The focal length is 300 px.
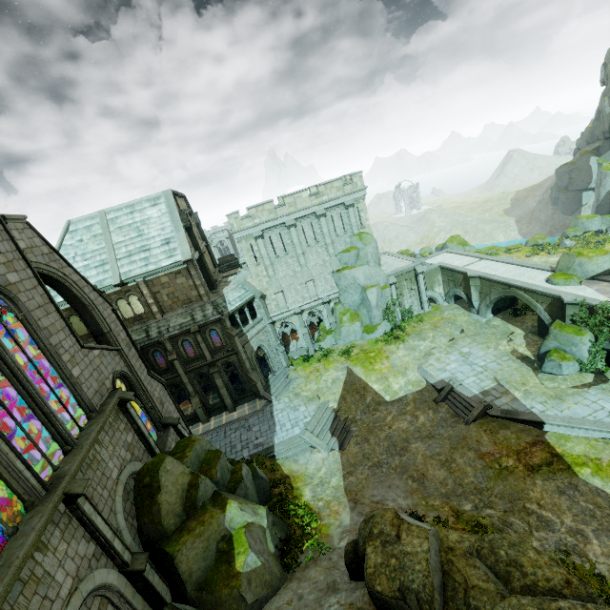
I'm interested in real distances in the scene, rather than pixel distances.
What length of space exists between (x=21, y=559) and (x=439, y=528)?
1269 centimetres

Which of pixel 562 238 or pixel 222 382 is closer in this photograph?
pixel 222 382

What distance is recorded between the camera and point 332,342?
33594 millimetres

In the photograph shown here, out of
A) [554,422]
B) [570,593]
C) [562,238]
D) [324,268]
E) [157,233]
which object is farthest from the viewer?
[562,238]

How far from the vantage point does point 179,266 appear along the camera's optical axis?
26.1 metres

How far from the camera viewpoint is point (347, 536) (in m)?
15.6

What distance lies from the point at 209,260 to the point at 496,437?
31.6 meters

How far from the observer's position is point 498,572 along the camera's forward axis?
360 inches

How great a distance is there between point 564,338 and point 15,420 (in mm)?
30610

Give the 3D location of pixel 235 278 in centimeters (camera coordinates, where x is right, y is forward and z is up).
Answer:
(-750, 3309, 284)

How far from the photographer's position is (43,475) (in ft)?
36.5

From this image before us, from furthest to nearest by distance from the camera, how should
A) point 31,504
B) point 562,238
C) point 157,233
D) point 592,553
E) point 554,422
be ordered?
1. point 562,238
2. point 157,233
3. point 554,422
4. point 592,553
5. point 31,504

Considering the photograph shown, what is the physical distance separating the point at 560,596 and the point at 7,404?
2184 cm

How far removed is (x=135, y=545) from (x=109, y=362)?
29.1ft

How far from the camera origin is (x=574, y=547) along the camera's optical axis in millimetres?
14367

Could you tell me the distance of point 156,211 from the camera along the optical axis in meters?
27.2

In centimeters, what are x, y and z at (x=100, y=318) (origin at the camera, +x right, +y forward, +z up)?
(-1172, 1748, -79)

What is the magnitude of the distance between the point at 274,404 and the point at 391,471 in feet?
39.6

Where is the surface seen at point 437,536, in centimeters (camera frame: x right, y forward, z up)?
(448, 1036, -785)

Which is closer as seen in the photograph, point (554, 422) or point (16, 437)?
point (16, 437)

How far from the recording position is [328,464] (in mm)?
21891

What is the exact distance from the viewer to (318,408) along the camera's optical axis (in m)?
26.4

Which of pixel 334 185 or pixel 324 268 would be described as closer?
pixel 334 185
